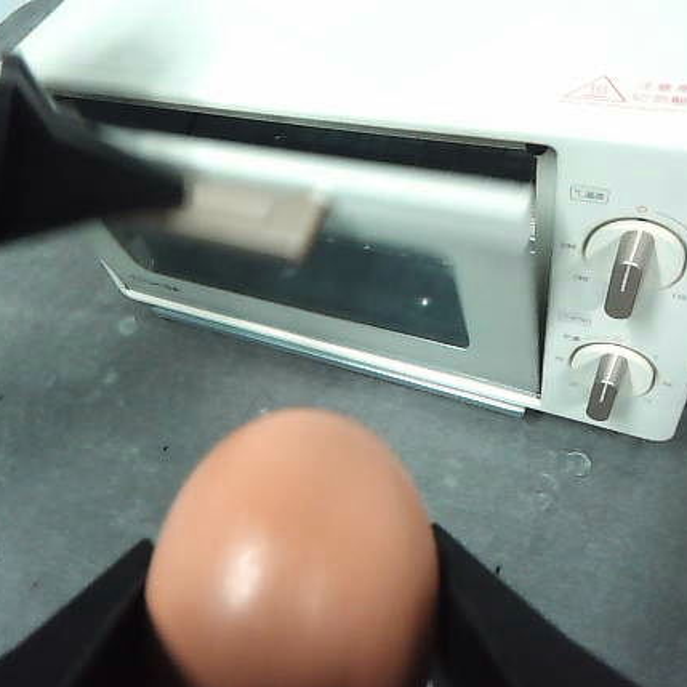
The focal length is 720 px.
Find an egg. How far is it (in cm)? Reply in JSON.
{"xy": [293, 577], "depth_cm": 8.6}
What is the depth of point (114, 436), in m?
0.48
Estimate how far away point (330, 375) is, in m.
0.47
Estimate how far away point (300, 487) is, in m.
0.09
